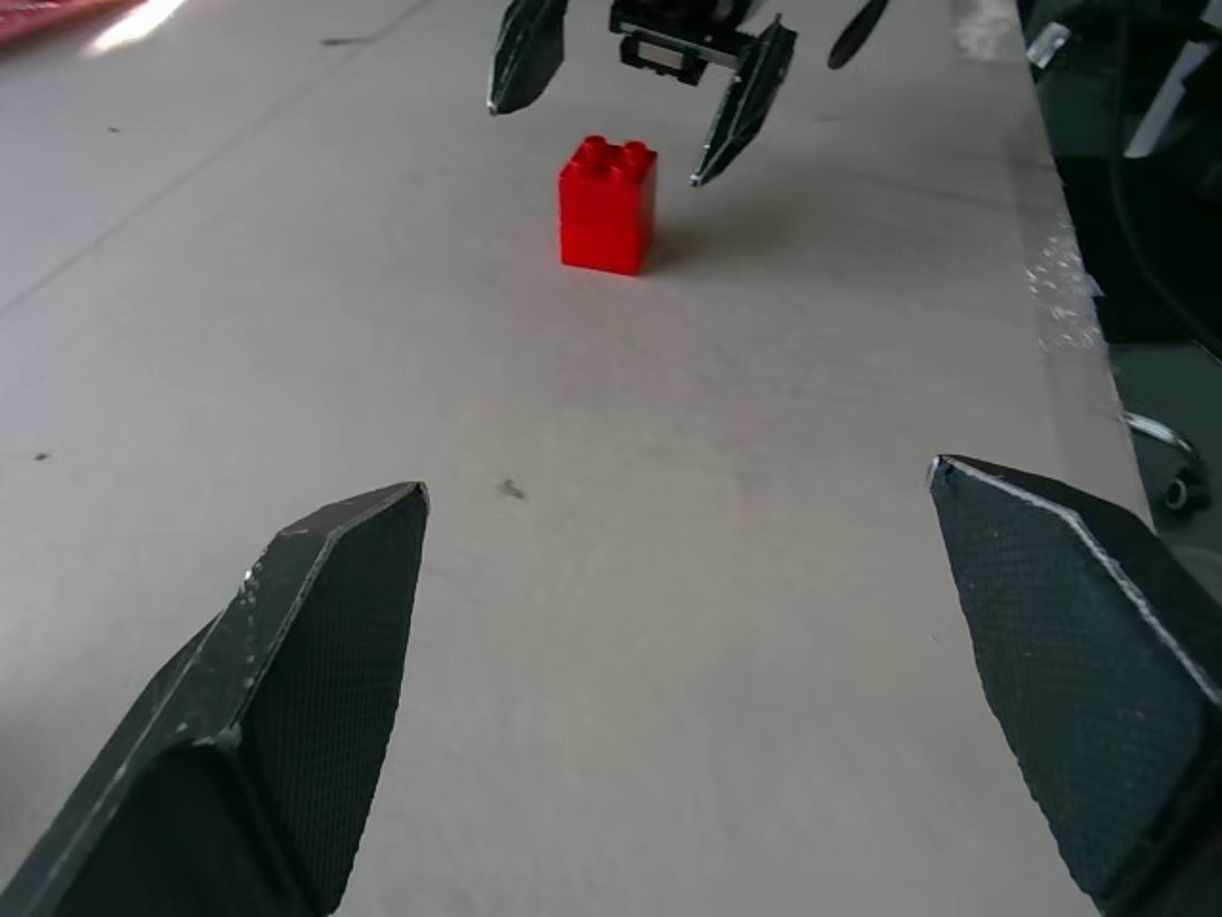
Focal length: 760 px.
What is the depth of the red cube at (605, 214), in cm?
26.7
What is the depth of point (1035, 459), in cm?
22.0
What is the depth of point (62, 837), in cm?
5.2
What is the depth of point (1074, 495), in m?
0.077
